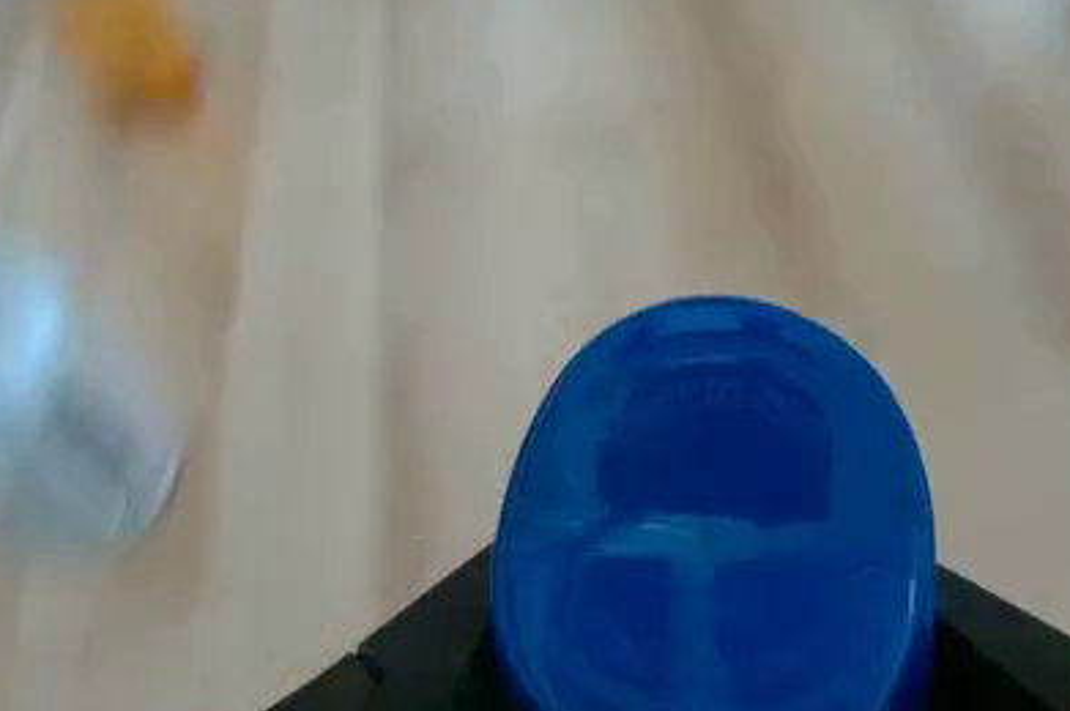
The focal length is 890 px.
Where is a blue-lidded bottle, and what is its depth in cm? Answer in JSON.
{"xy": [715, 556], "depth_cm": 7.9}
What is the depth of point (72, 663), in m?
0.22
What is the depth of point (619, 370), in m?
0.09
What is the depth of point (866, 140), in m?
0.31
